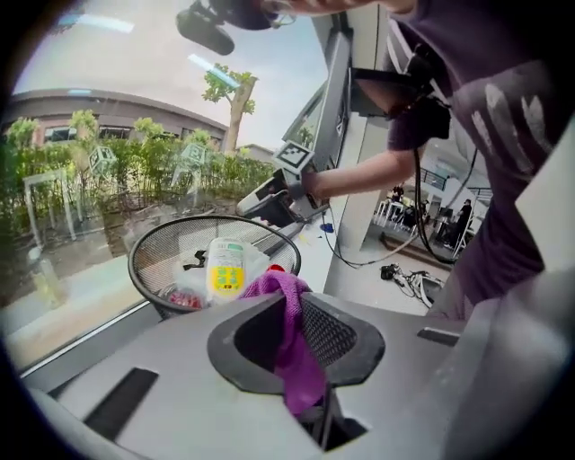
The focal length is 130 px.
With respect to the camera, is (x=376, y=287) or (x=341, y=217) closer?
(x=376, y=287)

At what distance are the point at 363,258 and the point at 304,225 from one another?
112.2 cm

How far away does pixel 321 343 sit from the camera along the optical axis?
0.077m

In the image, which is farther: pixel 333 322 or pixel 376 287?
pixel 376 287

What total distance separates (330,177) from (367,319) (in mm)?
261

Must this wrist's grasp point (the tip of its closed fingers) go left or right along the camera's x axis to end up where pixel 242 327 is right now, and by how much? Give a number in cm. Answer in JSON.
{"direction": "left", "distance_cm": 3.4}

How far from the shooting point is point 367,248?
1.967 metres

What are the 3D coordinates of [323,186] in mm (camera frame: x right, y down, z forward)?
(68, -88, 265)

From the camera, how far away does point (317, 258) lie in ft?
2.259

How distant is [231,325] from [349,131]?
207.6cm

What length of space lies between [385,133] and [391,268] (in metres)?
1.662

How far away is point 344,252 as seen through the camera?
1692 mm

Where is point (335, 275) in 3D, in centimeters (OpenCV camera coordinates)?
(43.7, 44.8, 123.9)

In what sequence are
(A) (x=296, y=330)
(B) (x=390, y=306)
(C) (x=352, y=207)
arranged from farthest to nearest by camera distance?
1. (C) (x=352, y=207)
2. (B) (x=390, y=306)
3. (A) (x=296, y=330)

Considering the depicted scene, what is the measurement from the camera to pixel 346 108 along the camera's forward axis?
1154 mm

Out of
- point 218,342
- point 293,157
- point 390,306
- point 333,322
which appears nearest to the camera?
point 218,342

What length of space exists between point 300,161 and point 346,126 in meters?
1.854

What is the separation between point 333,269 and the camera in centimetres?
131.2

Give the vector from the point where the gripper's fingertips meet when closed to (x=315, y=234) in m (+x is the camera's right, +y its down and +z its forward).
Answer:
(0.181, -0.018, 0.885)

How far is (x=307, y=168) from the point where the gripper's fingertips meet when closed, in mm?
225

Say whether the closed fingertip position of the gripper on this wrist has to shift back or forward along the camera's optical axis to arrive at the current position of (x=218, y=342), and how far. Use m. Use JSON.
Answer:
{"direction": "back", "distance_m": 0.063}

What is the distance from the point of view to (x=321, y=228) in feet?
3.742

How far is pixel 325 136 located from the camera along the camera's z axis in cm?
85.6

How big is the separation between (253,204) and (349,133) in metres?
1.893

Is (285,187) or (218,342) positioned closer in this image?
(218,342)

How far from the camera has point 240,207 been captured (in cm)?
25.2

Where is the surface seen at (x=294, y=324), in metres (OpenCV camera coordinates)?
(0.003, 0.077, 0.096)
